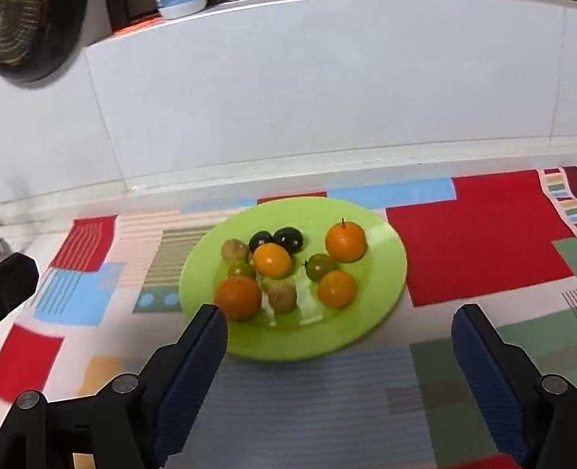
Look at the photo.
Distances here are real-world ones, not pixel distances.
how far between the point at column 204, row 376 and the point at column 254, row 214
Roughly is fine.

13 in

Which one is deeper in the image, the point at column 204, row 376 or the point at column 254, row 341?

the point at column 254, row 341

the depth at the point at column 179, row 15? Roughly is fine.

14 in

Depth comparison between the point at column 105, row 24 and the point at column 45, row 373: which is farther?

the point at column 105, row 24

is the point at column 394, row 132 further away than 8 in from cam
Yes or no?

yes

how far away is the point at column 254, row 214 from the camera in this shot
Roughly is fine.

17 in

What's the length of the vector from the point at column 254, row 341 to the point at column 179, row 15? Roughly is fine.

13 in

